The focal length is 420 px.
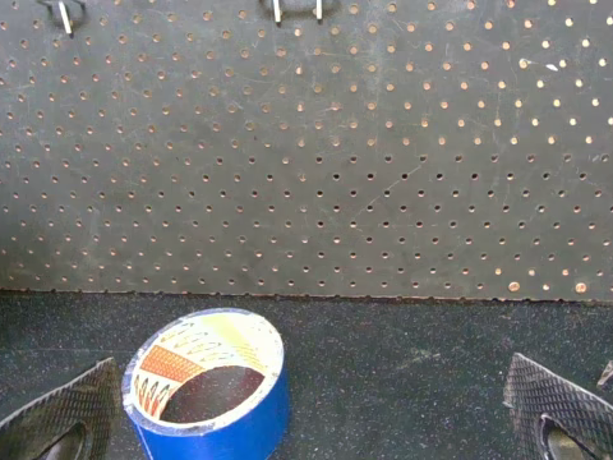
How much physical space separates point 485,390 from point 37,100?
0.391 metres

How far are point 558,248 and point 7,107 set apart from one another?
447 millimetres

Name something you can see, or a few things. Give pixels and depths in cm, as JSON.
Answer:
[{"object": "tape roll", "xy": [210, 382], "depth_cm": 28.9}]

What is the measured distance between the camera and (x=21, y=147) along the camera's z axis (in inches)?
13.57

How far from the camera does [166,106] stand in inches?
12.57

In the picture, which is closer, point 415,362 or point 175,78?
point 415,362

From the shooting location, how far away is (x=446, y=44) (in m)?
0.282

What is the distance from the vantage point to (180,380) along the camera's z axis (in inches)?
11.21

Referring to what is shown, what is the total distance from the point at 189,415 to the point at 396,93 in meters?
0.258

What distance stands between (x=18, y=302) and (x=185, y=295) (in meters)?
0.151

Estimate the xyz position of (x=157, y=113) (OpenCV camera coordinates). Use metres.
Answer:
(-0.113, -0.089, 0.322)

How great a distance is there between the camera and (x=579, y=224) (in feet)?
1.018

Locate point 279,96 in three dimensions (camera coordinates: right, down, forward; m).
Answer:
(-0.020, -0.097, 0.306)

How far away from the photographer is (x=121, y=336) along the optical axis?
33.2cm

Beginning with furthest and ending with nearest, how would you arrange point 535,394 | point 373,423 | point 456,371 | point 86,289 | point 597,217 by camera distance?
point 86,289 > point 597,217 > point 456,371 > point 373,423 > point 535,394

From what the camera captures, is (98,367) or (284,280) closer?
(98,367)

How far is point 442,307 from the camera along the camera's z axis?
33.8 cm

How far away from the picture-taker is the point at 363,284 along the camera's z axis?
34.8 cm
